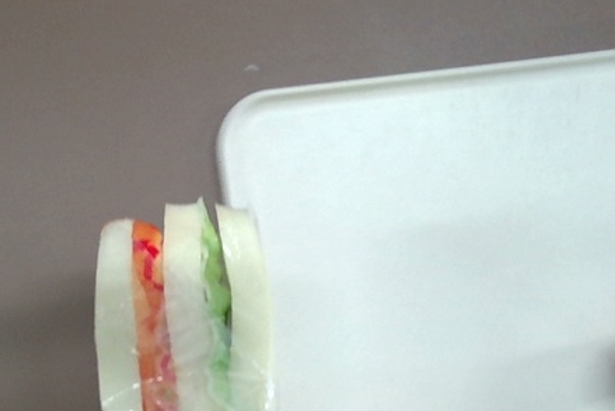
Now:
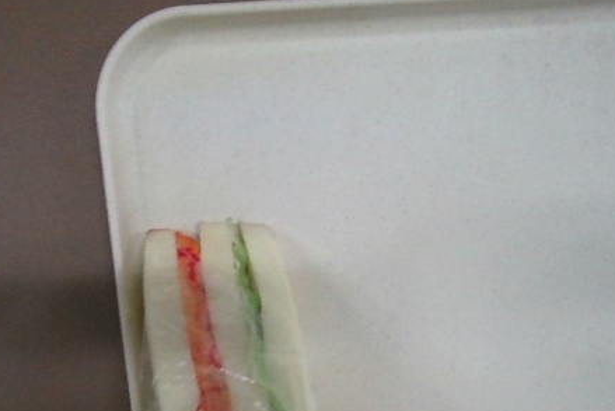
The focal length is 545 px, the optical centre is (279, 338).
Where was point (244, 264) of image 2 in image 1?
moved
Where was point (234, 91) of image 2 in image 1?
[295, 136]
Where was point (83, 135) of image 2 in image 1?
[206, 167]
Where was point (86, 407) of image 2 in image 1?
hidden
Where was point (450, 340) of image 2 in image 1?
[431, 276]
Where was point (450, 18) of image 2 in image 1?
[418, 86]
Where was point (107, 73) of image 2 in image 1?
[222, 130]
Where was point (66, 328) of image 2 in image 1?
hidden
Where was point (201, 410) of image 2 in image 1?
moved
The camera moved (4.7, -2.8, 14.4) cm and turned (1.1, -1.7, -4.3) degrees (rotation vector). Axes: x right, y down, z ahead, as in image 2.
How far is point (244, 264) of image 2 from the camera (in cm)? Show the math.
In image 1: it moved, so can't triangulate
Depth by eye ≈ 18.6 cm
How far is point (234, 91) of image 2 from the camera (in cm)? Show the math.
In image 1: (295, 136)
Lens distortion: small
Corrected for the turn = (295, 136) rotated by (-1.1, 1.7, 4.3) degrees = (326, 150)
Shift in x = 326 - 234 = 92 px
Pixels from centre = 326 - 279 = 47 px
Depth = (focal length * move right - pixels from centre * move ahead) / shift = (545 * 4.7 - 47 * 14.4) / 92 = (2561.5 - 676.8) / 92 = 1884.7 / 92 = 20.5 cm
